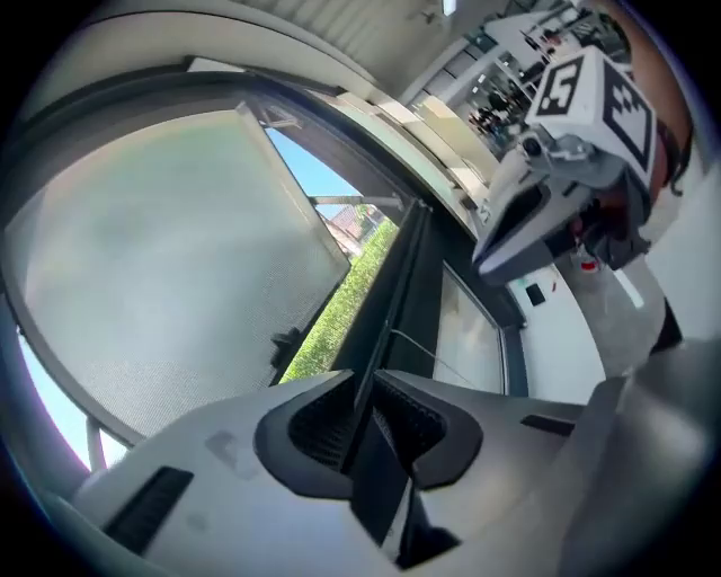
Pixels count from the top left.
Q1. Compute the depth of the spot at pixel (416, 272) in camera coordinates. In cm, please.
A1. 23.5

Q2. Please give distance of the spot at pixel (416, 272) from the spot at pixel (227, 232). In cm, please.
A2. 46.3

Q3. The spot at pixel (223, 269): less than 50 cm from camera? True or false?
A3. True

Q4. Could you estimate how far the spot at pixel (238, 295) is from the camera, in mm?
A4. 368

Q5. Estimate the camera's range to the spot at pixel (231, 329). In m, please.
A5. 0.340

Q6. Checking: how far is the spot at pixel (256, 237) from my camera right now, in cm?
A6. 42.5

